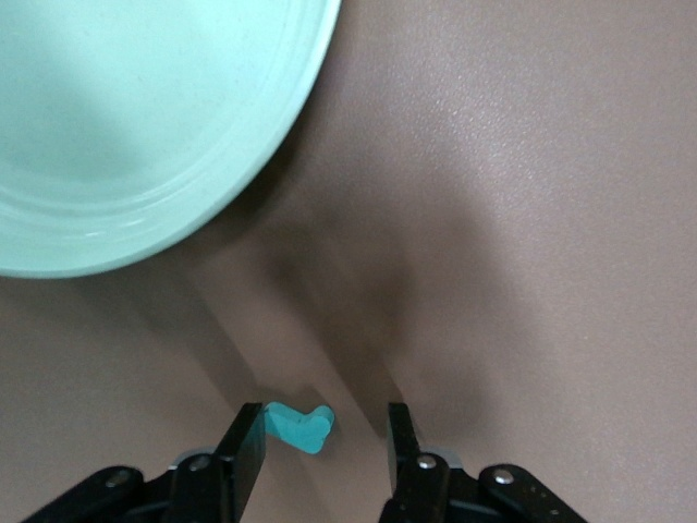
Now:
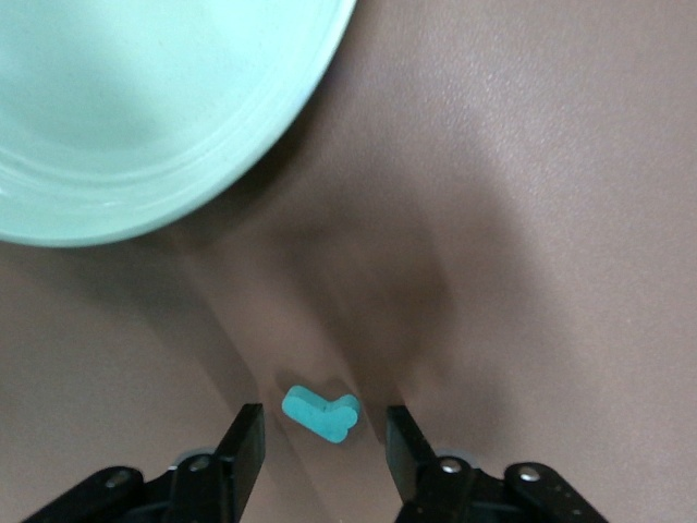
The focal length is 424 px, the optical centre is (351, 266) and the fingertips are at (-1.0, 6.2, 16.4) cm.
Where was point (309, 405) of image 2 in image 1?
[287, 418]
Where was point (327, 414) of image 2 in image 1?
[302, 427]
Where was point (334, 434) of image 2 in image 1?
[312, 444]
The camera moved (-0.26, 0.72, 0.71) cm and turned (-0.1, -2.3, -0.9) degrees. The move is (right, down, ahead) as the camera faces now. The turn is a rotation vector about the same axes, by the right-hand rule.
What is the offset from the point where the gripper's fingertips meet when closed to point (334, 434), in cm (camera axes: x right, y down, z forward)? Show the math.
Match in image 1: (312, 444)
Lens distortion: small, but the point shifts too little to triangulate reliably
Depth ≈ 14.7 cm
Right of the camera = (x - centre x) × depth / focal length = (334 - 351) × 14.7 / 424 = -0.6 cm
Down from the camera = (y - centre y) × depth / focal length = (434 - 266) × 14.7 / 424 = 5.8 cm
Offset = (right, down, depth) - fingertips = (-0.6, 5.8, 14.7) - (-1.0, 6.2, 16.4) = (0.4, -0.4, -1.7) cm
Between the fingers? yes
